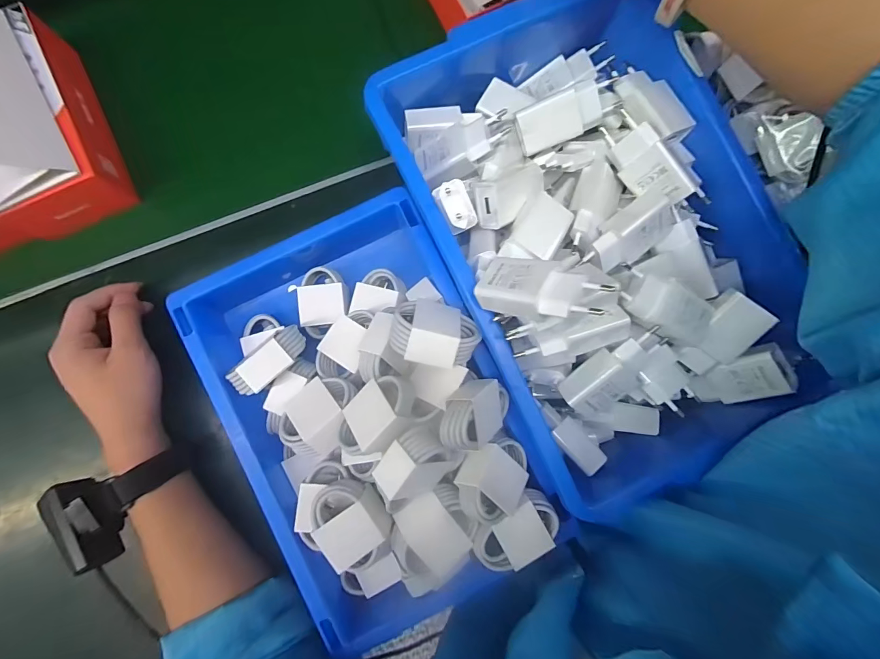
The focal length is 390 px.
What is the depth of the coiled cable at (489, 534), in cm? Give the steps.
Edge pixels: (481, 563), (553, 507)
Real span ≈ 6.7 cm
Span in the image = √((553 - 481)² + (563 - 507)²) = 91 px
Distance from the camera = focal length × real span / span in the image = 390 × 6.7 / 91 = 28.7 cm
